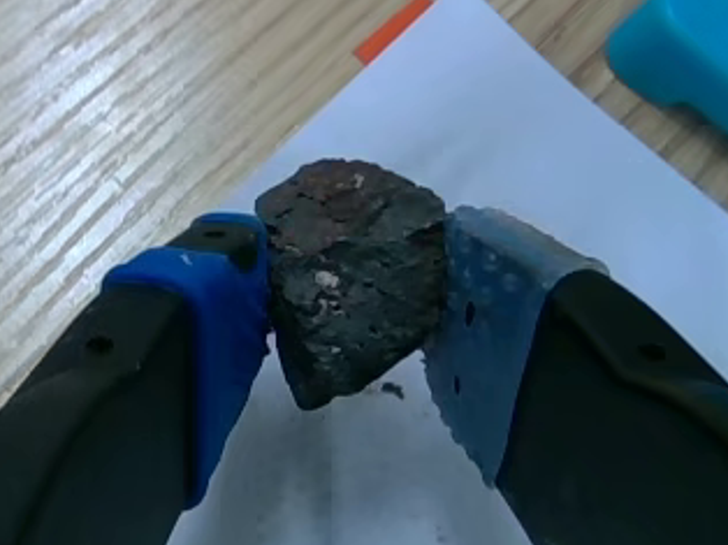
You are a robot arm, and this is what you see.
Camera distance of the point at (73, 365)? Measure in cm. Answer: 8.8 cm
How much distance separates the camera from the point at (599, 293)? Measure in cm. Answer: 10.2 cm
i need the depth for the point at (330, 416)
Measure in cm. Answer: 13.4 cm
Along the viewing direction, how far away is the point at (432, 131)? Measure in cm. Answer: 15.5 cm
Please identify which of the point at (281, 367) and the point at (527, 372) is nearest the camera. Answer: The point at (527, 372)
